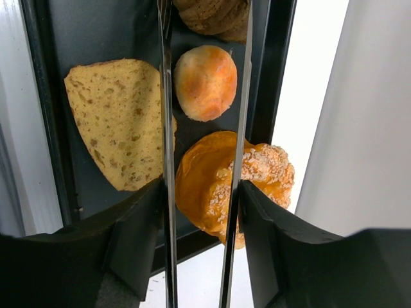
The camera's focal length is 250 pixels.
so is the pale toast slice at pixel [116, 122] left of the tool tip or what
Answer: yep
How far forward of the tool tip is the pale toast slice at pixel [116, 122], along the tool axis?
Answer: around 6.0 cm
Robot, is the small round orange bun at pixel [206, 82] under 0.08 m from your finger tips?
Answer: nope
